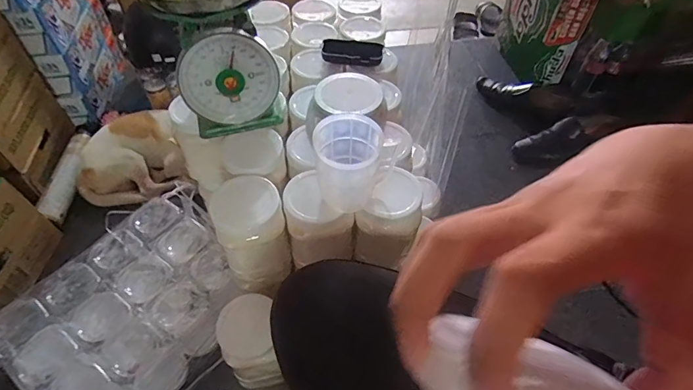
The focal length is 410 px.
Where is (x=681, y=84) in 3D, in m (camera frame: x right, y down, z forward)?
(1.043, -0.344, 1.294)

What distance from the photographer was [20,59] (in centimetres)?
99.6

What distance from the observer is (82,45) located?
1158mm

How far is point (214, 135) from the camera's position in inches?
24.65

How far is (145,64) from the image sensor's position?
1125 mm

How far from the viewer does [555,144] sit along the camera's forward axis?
115.4cm

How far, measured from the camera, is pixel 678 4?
3.943ft

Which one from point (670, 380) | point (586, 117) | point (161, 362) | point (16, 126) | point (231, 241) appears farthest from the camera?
point (586, 117)

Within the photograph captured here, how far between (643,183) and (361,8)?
825 millimetres

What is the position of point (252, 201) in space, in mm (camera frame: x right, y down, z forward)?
(-128, 9, 561)

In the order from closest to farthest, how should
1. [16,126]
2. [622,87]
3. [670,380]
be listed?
[670,380] → [16,126] → [622,87]

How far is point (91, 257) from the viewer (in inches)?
32.25

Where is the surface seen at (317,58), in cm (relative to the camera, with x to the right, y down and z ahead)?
(-5.1, -24.1, 73.0)

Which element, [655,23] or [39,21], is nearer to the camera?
[39,21]

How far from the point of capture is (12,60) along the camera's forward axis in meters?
0.96

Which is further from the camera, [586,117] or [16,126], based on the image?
[586,117]

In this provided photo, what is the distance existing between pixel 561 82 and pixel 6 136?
1.54m

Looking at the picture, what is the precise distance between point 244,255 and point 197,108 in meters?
0.22

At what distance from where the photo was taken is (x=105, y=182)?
1.03 m

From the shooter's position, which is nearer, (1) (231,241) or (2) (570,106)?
(1) (231,241)

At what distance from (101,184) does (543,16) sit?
4.410 ft

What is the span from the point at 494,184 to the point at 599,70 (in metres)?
0.55

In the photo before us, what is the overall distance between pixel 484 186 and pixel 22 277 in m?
1.11
